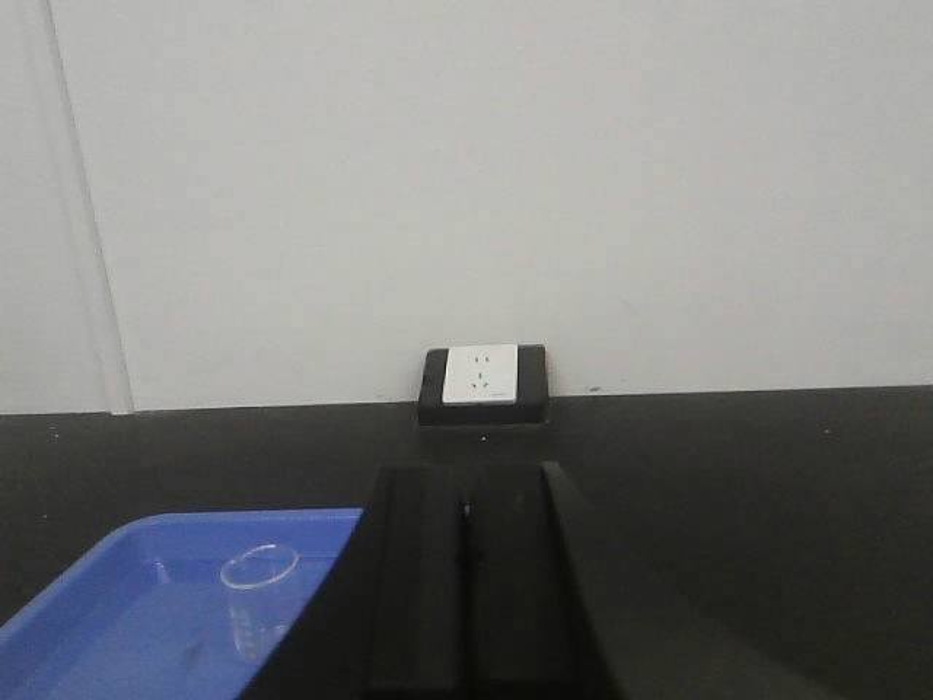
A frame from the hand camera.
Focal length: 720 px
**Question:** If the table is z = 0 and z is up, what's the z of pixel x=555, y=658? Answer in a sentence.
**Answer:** Its height is 9.7 inches.

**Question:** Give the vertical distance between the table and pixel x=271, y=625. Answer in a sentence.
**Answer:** It's 1.1 inches up.

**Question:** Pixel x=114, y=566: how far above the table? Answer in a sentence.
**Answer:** It's 0.6 inches up.

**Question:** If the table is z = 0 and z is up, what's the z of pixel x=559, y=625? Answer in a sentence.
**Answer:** It's 9.7 inches up.

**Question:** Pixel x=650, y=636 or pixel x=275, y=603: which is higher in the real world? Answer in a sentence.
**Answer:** Pixel x=650, y=636 is higher.

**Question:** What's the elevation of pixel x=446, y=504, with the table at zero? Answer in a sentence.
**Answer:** Its height is 9.9 inches.

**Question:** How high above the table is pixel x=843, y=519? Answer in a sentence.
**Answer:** Its height is 0.0 inches.

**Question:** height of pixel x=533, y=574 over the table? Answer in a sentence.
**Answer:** Its height is 9.8 inches.

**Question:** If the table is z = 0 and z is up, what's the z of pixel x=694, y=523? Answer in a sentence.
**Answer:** Its height is 0.0 inches.

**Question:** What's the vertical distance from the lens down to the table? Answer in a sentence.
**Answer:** It's 11.8 inches up.

